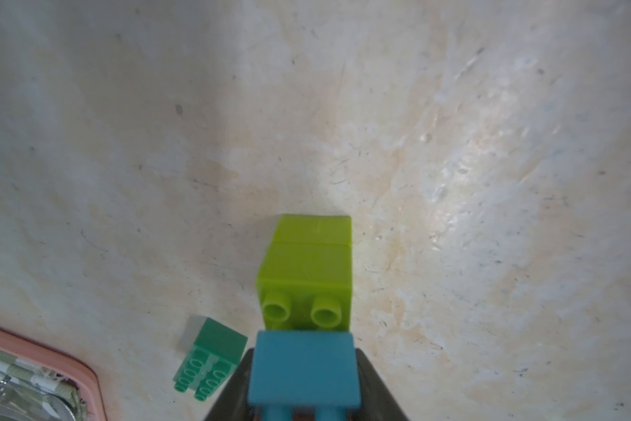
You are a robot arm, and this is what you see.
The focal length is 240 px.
To line up with the pink tray near (48, 360), the gripper should sidestep left.
Horizontally, the green checked cloth near (38, 381) falls on this side of the gripper in the photo: left
